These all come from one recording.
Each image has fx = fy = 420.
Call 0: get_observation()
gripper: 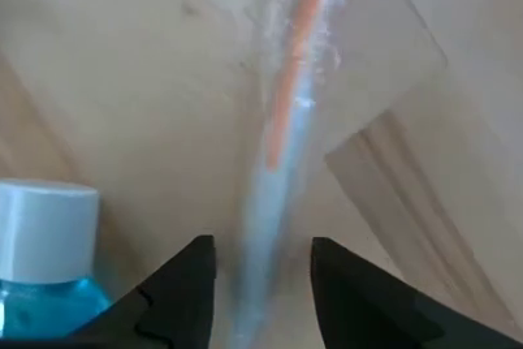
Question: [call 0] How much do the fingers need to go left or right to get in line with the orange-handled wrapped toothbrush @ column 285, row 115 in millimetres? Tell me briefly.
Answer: 5 millimetres to the right.

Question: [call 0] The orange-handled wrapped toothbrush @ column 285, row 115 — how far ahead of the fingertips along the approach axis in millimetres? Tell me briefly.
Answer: 12 millimetres more.

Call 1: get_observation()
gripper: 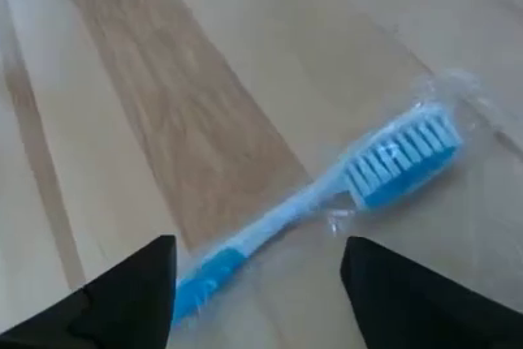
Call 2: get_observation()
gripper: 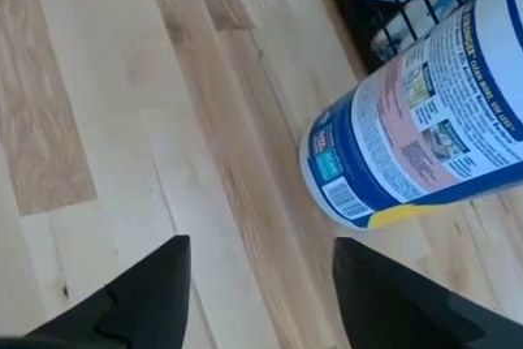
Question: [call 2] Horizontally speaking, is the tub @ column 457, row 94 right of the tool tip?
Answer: Yes

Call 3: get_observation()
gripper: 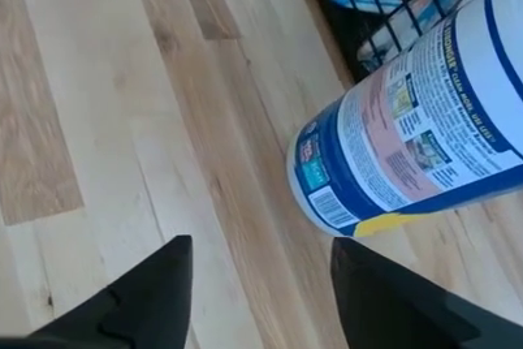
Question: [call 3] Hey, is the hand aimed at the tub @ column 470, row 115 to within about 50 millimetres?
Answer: No

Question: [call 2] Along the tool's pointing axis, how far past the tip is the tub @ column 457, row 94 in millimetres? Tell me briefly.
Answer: 118 millimetres.

